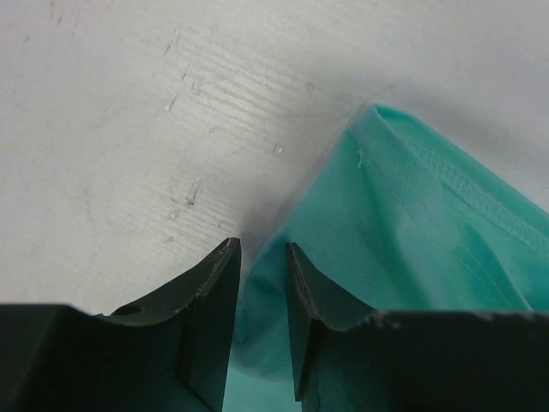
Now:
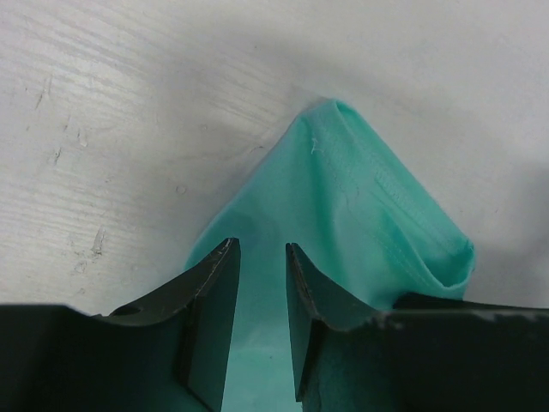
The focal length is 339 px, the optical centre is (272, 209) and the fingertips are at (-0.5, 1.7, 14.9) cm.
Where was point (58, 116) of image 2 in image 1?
[180, 64]
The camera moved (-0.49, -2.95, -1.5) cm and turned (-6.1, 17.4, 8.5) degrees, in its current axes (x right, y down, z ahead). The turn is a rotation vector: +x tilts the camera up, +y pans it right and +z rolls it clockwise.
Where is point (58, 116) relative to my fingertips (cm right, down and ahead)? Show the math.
Match in image 1: (180, 64)
Lens distortion: small
Corrected for the turn = (180, 64) rotated by (6.1, -17.4, -8.5) degrees = (16, 18)
Disparity in y = 18 - 116 = -98 px
Pixels from centre = 18 - 209 = -191 px
Depth = (focal length * move down - pixels from centre * move ahead) / disparity = (339 * (-2.95) - (-191) * (-1.5)) / (-98) = (-1000.05 - 286.5) / (-98) = -1286.55 / (-98) = 13.1 cm
Right of the camera: about -8.4 cm
Down from the camera: about -3.7 cm
From the fingertips = (right, down, depth) - fingertips = (-8.4, -3.7, 13.1) - (-0.5, 1.7, 14.9) = (-7.9, -5.4, -1.8) cm
Would closing now pinch that exact spot? no
